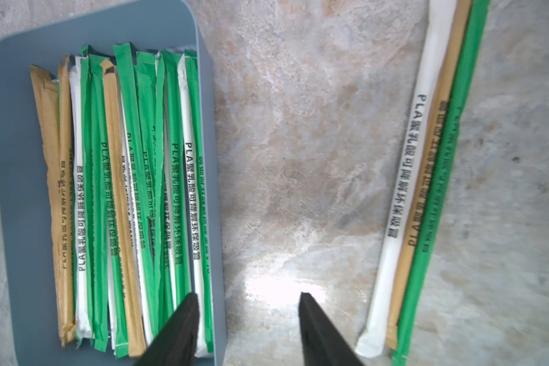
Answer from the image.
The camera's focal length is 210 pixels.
From the jaws, how far left or right is the green straw at <437, 186>, in cm? -> right by 11.7
How far must I push the gripper forward so the fingertips line up with the green straw at <437, 186>, in cm? Number only. -> 6.0
Tell me whether the green straw at <437, 186> is above or below the gripper axis in the wrist view, and how far. Use cm. -> up by 2.7
